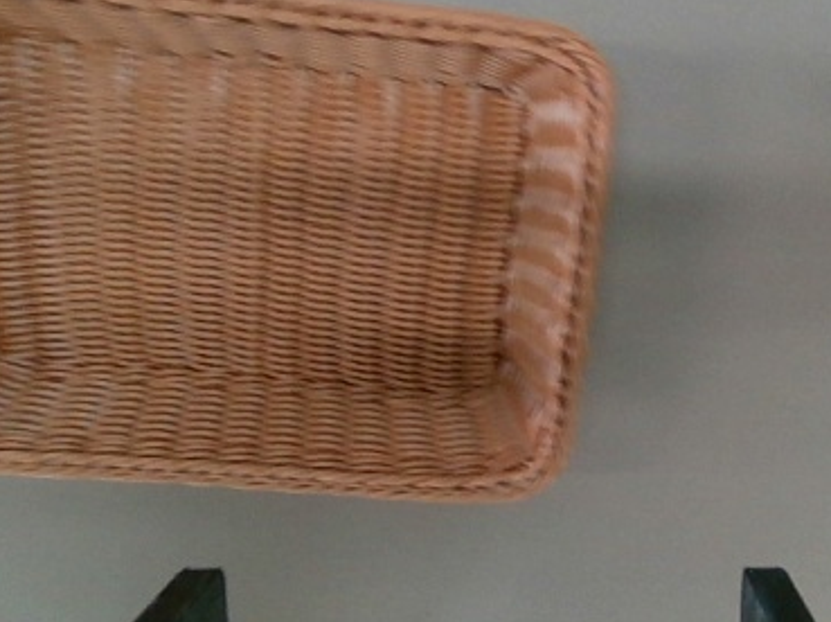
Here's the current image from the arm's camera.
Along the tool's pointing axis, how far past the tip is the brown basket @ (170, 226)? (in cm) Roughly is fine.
About 29 centimeters.
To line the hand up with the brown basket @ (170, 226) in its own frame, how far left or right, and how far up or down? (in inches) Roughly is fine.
Left by 7 inches and up by 2 inches.
